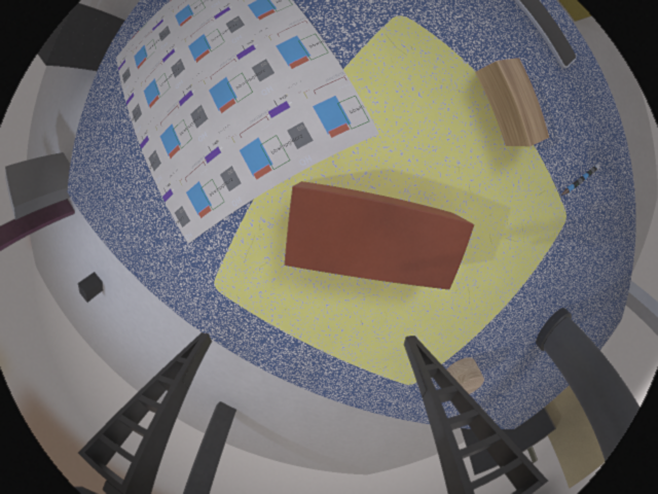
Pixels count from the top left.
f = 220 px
Distance of the block near (x=513, y=102) from the lens?
0.102 meters

Estimate, in the real 3D scene, the distance from the block near (x=513, y=102) to the box near (x=373, y=237).
0.168 meters

Need depth of the cylinder near (x=467, y=374) from the camera.
0.222 meters

Estimate the camera's range to the box near (x=373, y=237).
0.144 meters

